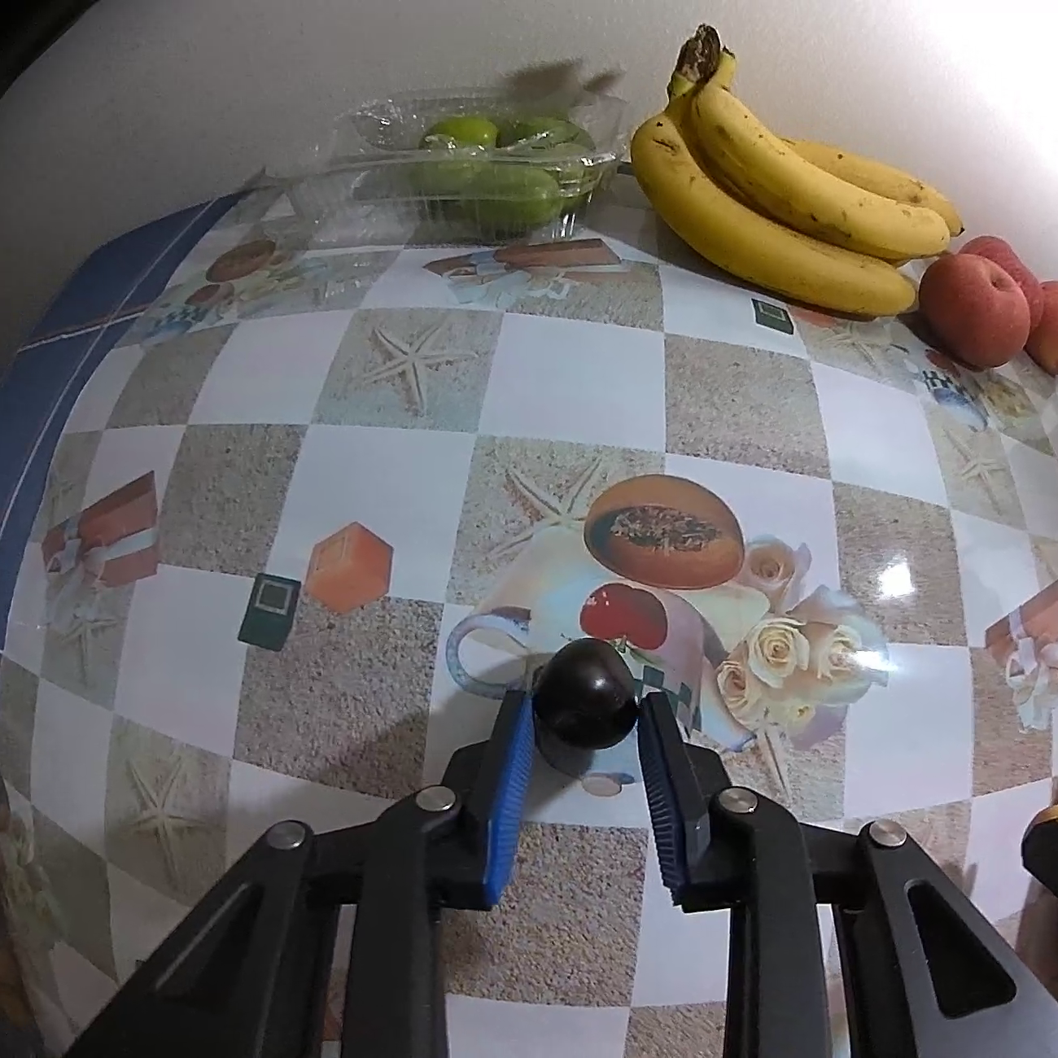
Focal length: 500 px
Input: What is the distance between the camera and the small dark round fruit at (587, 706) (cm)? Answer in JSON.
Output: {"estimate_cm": 11.6}
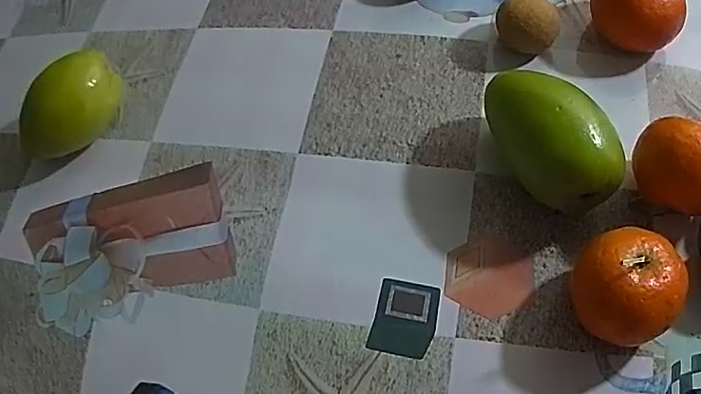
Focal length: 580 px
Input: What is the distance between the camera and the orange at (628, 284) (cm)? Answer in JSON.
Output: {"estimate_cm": 16.0}
